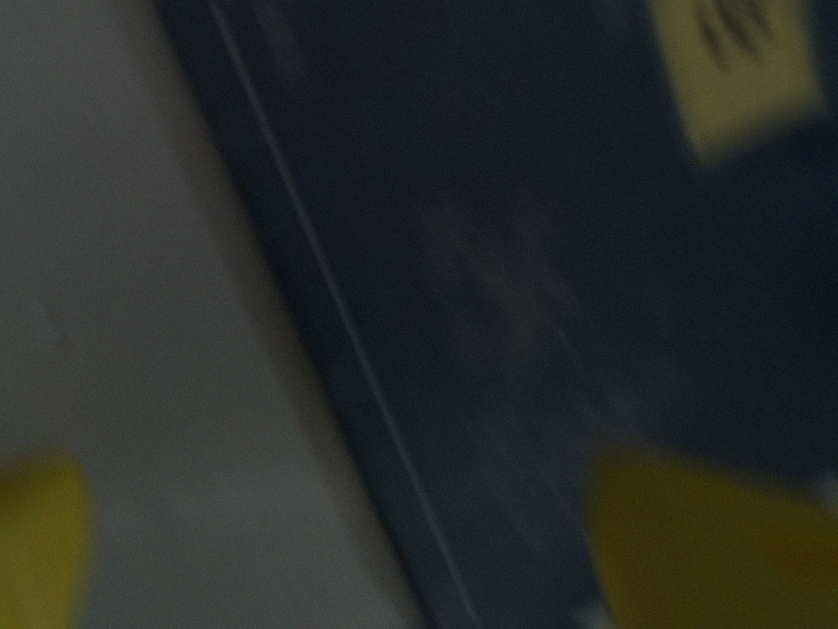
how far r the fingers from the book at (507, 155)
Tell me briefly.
Roughly 6.8 centimetres.
